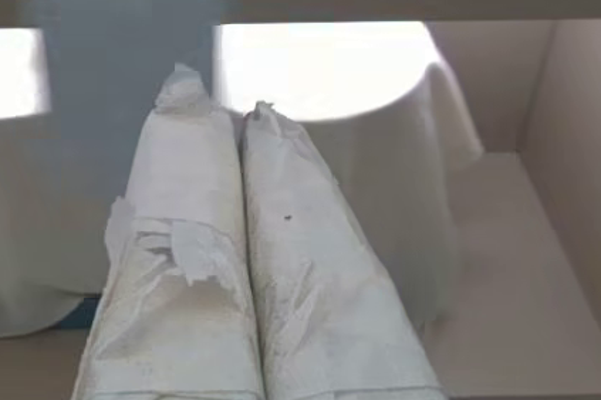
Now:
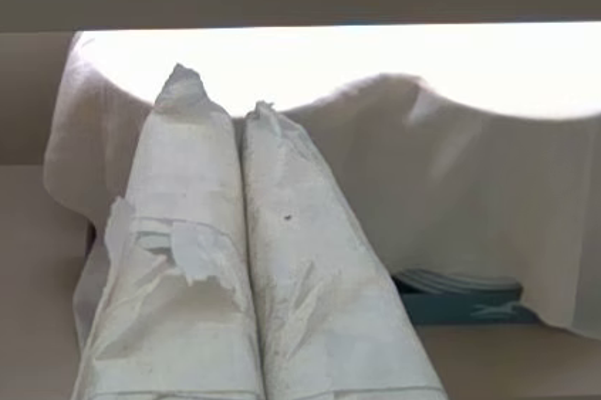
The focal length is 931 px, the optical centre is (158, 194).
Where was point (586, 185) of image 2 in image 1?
[343, 187]
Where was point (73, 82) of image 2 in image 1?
out of view
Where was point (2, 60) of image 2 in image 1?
out of view
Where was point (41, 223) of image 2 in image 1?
out of view
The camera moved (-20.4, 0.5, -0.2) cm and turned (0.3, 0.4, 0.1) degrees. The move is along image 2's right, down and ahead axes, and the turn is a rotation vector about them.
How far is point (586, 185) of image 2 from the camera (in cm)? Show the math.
Match in image 1: (343, 187)
Lens distortion: small
Without the rotation = (343, 187) rotated by (-0.3, -0.4, -0.1) degrees = (336, 192)
Disparity in x = 336 - 586 = -250 px
Pixels from centre = 336 - 158 = 178 px
Depth = (focal length * move right - pixels from centre * move ahead) / disparity = (931 * (-20.4) - 178 * (-0.2)) / (-250) = (-18992.4 - (-35.6)) / (-250) = -18956.8 / (-250) = 75.8 cm
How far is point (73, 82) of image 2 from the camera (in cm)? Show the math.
Match in image 1: out of view, so can't triangulate
Depth by eye: about 82.8 cm
